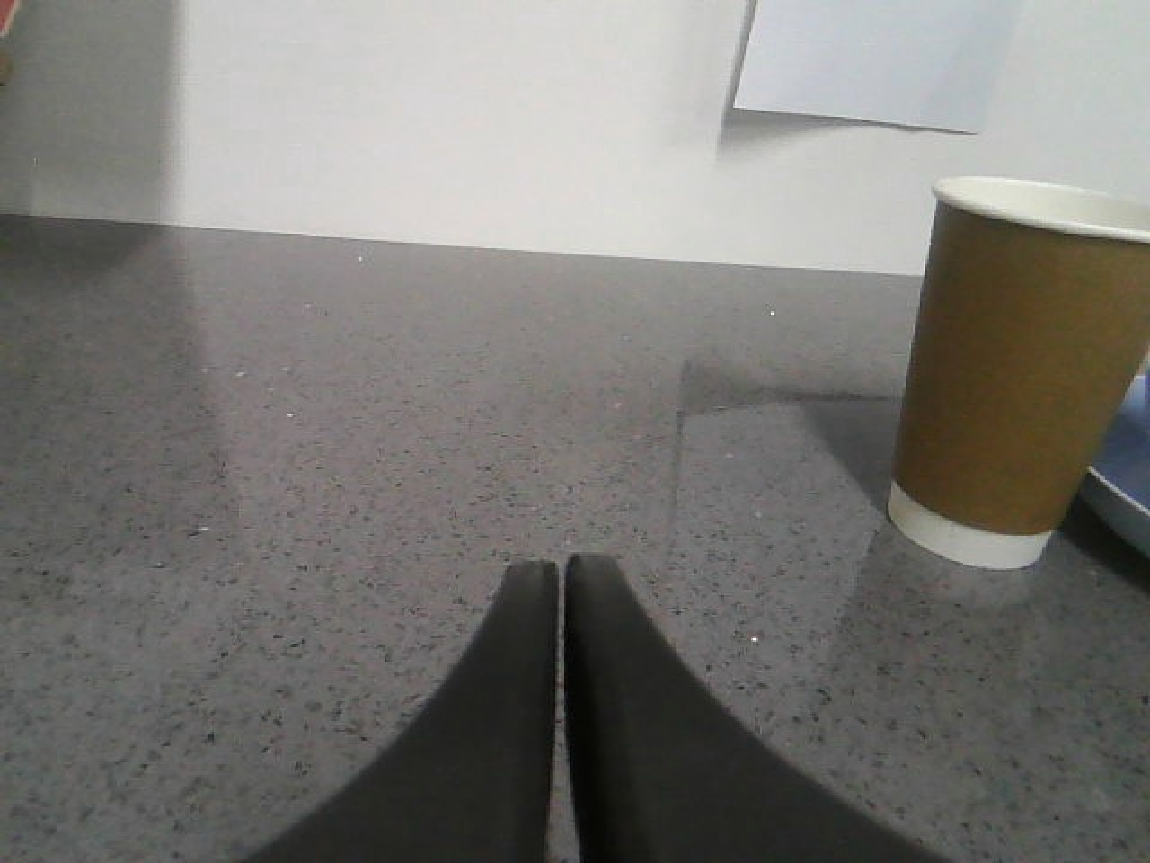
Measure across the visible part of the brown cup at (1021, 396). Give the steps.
Physical size ~ 14.6 cm
Opposite edges: (997, 566), (1053, 186)
Apparent size = sqrt((1053 - 997)**2 + (566 - 186)**2) = 384 px
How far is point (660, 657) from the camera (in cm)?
9.0
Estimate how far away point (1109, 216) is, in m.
0.33
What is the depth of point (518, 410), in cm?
39.2
